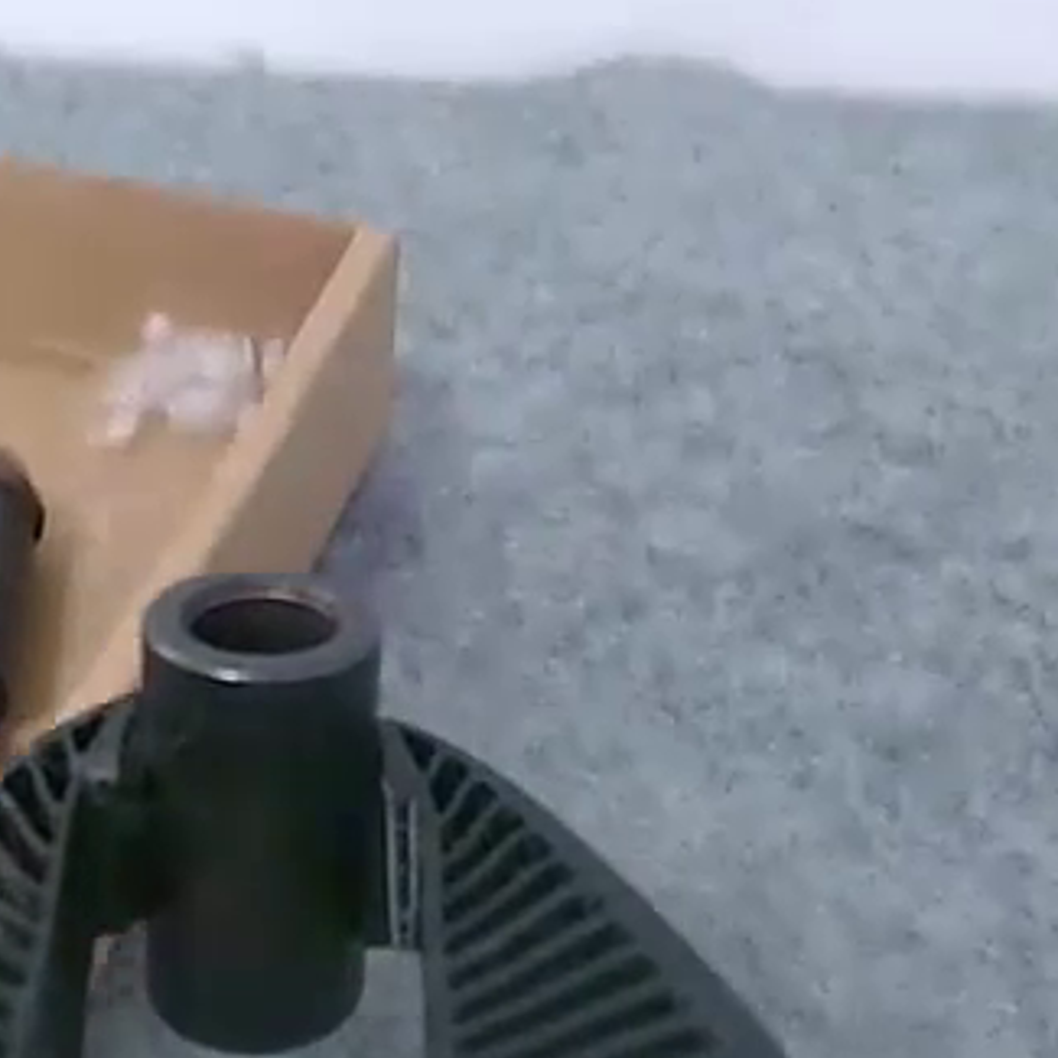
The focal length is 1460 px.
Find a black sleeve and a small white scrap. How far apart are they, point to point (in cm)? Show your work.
Black sleeve: pixel (252, 786), depth ≈ 10.6 cm
Small white scrap: pixel (183, 369), depth ≈ 25.5 cm
Gap in the image plane ≈ 4.4 cm
Depth gap = 25.5 - 10.6 = 14.9 cm
Straight-line distance = sqrt(gap in the image plane^2 + depth gap^2) = sqrt(4.4^2 + 14.9^2) = 15.5 cm
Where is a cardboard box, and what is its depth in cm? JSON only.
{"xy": [333, 372], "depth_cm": 21.5}
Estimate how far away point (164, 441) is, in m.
0.255
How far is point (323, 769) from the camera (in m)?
0.107
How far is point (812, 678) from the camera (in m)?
0.219
